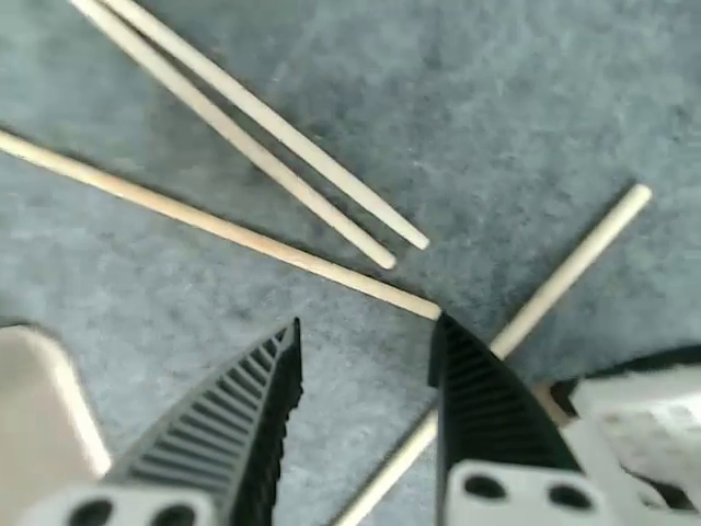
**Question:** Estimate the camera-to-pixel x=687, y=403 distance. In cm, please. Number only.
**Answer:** 16.1

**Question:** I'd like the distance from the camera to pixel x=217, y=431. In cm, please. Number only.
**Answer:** 9.0

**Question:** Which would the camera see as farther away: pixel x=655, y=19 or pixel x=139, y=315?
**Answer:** pixel x=139, y=315

